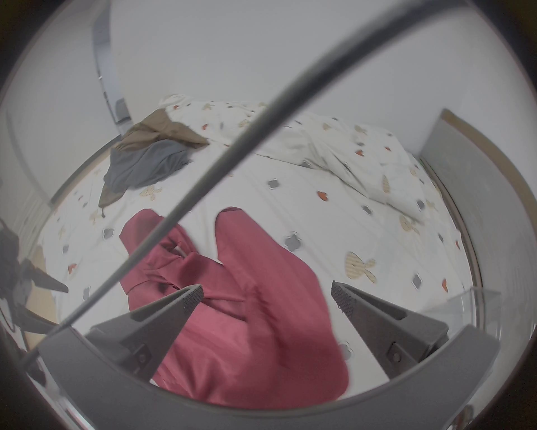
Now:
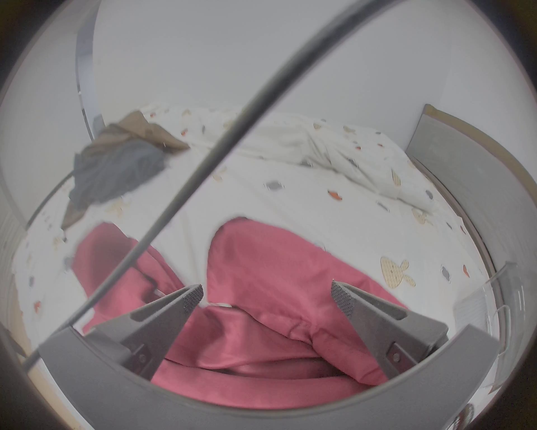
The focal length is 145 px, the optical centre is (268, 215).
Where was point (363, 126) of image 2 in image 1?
[376, 126]
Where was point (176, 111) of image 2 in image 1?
[197, 105]
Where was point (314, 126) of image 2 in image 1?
[323, 127]
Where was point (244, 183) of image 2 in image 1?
[249, 180]
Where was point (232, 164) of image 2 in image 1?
[242, 162]
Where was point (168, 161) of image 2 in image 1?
[191, 155]
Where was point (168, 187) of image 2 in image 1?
[191, 179]
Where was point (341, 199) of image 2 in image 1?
[327, 200]
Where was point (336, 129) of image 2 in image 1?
[345, 129]
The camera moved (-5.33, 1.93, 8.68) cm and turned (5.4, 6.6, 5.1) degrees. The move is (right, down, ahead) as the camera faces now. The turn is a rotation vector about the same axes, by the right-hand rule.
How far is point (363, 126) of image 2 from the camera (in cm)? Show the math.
In image 1: (376, 126)
Lens distortion: too large to triangulate
Depth ≈ 72.2 cm
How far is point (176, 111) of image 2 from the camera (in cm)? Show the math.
In image 1: (197, 105)
Lens distortion: too large to triangulate
Depth ≈ 64.3 cm
